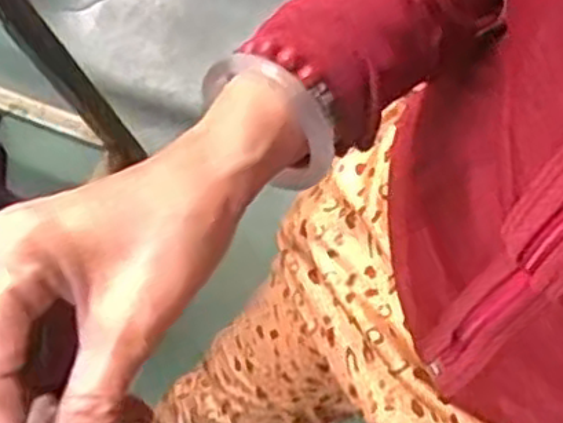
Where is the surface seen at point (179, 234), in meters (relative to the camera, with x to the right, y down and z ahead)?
(-0.033, 0.007, 0.284)

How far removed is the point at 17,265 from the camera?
0.870 feet

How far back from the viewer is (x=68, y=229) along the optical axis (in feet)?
0.89

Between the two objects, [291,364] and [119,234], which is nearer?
[119,234]

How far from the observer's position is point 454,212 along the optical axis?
41.7 centimetres

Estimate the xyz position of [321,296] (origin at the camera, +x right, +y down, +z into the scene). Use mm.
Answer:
(28, 58, 582)

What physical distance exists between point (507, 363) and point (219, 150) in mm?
186

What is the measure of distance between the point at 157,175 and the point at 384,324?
0.850 feet

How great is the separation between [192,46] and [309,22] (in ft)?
3.61

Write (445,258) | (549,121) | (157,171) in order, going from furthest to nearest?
1. (445,258)
2. (157,171)
3. (549,121)

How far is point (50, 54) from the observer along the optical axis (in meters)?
0.90

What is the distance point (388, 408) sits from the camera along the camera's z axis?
528 millimetres

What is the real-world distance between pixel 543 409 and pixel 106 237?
9.36 inches

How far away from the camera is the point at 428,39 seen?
363 mm

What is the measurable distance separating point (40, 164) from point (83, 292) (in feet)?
3.83

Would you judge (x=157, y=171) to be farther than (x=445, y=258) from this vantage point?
No

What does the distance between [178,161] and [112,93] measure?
1.07 meters

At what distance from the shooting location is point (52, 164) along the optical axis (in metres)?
1.40

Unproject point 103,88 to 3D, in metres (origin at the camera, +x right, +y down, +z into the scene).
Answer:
(-0.275, -0.193, 1.329)

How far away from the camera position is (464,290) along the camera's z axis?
0.41 metres

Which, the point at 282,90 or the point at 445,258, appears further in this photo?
the point at 445,258

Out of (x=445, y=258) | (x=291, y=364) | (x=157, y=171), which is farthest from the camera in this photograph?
(x=291, y=364)

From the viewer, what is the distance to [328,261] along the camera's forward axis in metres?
0.55
